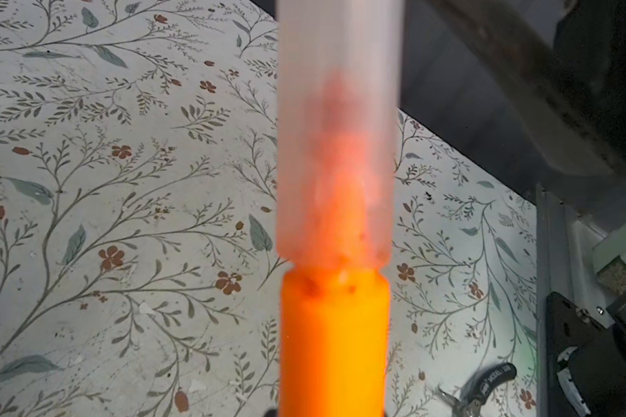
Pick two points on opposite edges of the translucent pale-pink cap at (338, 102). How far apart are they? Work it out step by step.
Real span ≈ 1.5 cm
Edges: (278, 102), (397, 102)
Apparent span = 397 − 278 = 119 px
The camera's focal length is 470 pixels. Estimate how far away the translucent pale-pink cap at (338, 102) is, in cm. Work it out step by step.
Distance = focal length × real span / apparent span = 470 × 1.5 / 119 = 5.9 cm
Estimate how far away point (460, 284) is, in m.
0.429
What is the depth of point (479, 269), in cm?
45.6
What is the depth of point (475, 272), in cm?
45.1
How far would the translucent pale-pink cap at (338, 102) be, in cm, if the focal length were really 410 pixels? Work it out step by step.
Distance = focal length × real span / apparent span = 410 × 1.5 / 119 = 5.2 cm
